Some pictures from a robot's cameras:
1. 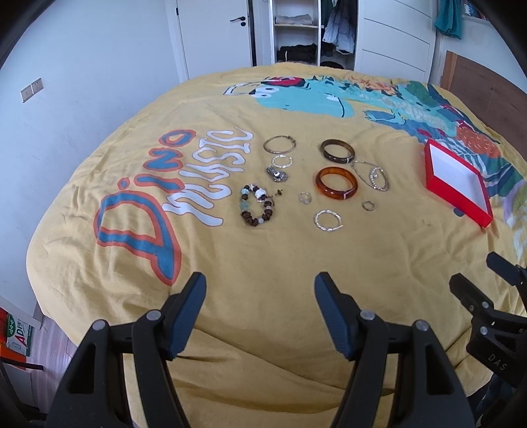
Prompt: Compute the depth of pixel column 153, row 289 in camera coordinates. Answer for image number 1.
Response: 21.4 centimeters

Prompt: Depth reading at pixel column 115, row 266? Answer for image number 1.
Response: 22.3 centimeters

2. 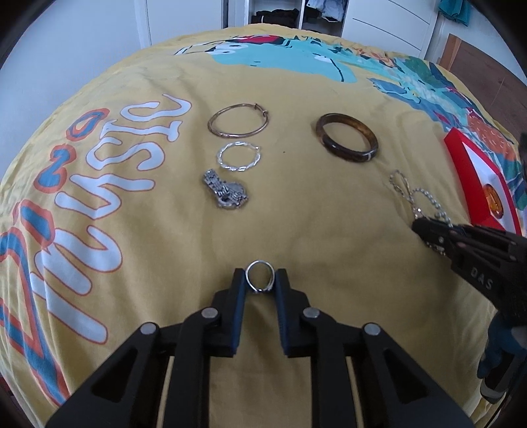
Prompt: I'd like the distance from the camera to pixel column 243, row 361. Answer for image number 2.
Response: 9.1 centimeters

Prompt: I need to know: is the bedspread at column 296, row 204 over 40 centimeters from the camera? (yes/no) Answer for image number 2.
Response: no

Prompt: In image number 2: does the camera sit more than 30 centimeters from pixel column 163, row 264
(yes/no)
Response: no

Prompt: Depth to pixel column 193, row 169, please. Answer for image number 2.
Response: 16.3 centimeters

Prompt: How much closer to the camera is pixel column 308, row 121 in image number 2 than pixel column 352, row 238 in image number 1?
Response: 5.1 centimeters

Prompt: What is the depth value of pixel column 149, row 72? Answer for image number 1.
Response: 134.2 centimeters

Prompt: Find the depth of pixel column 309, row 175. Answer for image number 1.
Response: 34.6 centimeters

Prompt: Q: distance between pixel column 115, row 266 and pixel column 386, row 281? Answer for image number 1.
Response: 36.2 centimeters

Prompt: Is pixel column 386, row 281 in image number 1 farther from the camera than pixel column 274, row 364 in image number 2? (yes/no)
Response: yes

